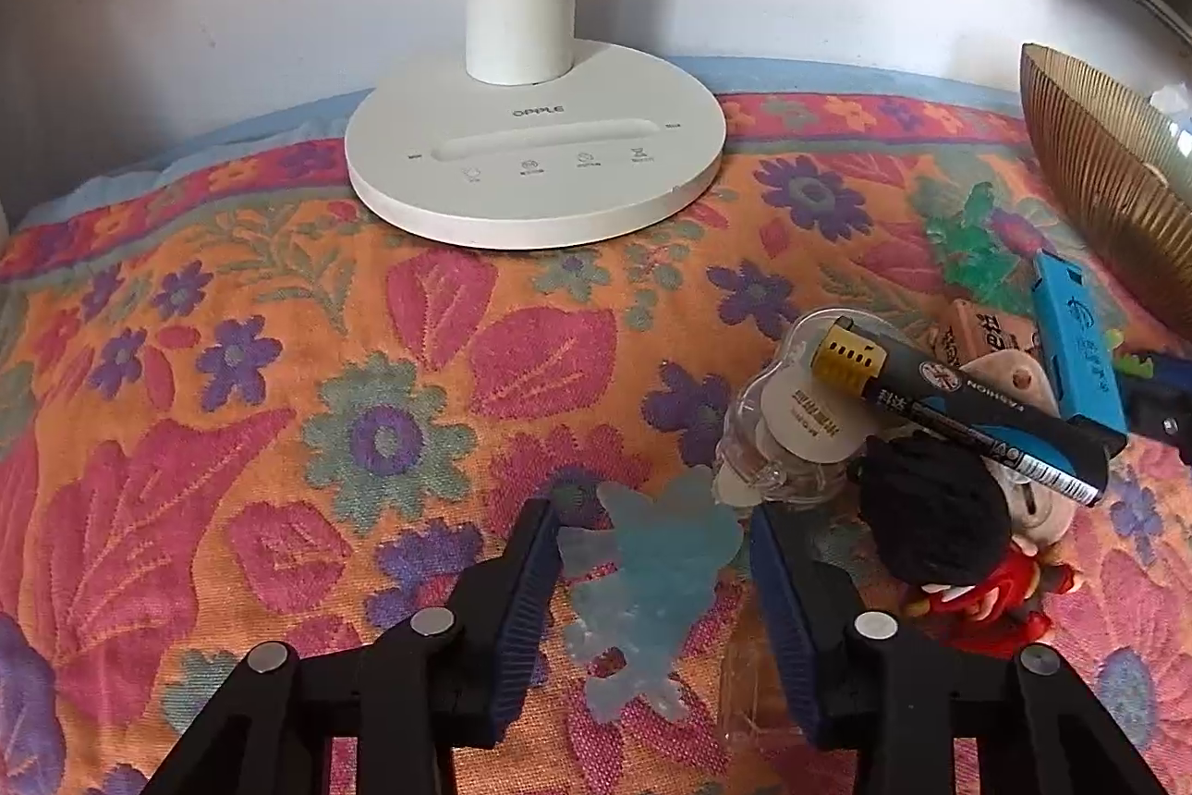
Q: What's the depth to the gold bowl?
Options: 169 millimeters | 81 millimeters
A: 169 millimeters
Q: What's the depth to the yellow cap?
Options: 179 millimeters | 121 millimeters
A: 121 millimeters
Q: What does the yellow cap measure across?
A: 15 millimeters
